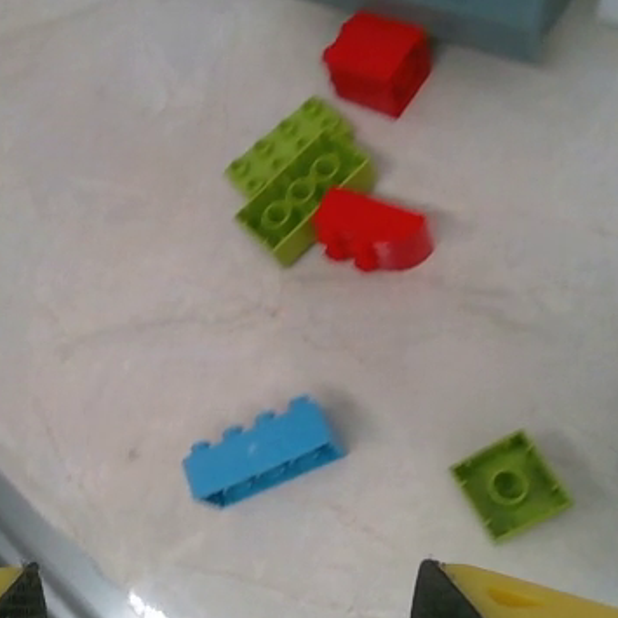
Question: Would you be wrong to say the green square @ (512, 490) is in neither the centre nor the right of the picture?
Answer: yes

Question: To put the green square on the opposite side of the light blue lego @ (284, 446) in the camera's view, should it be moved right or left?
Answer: left

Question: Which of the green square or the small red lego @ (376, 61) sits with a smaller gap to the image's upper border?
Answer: the small red lego

